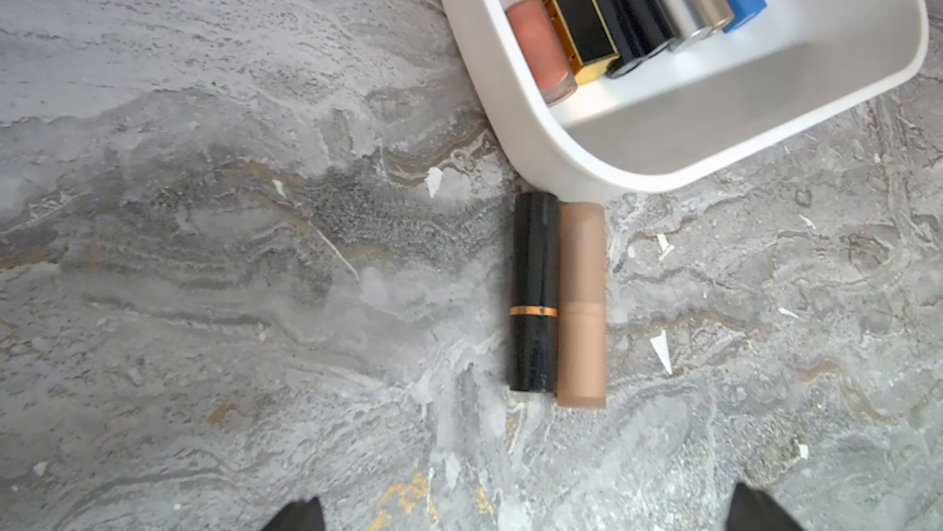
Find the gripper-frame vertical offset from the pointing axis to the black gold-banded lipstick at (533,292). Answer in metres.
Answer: 0.033 down
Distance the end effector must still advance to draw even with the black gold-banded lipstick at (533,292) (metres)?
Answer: 0.116
